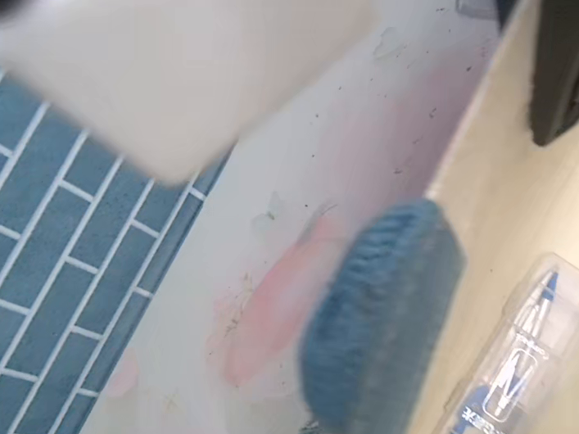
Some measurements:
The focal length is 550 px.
Assess if the spot at pixel <282, 311> is at a larger distance from the camera than the spot at pixel <250, 156>. (yes/no)
=> No.
Give the 3D distance separating the spot at pixel <250, 156> and the spot at pixel <427, 82>. Tell me briefly.
=> Around 219 millimeters, point to point.
Of the spot at pixel <231, 345> and the spot at pixel <106, 210>, is the latter farther from the camera? (yes/no)
=> Yes.
Which is further off, the spot at pixel <258, 200> or the spot at pixel <313, 264>? Answer in a sentence.
=> The more distant is the spot at pixel <258, 200>.
Not the pixel distance, the real one: how far is the spot at pixel <106, 210> from the spot at pixel <282, 311>? Tell me briefly.
=> ~245 millimeters
What's the camera depth reading for the spot at pixel <427, 82>? Tell me briefly.
=> About 490 millimeters from the camera.
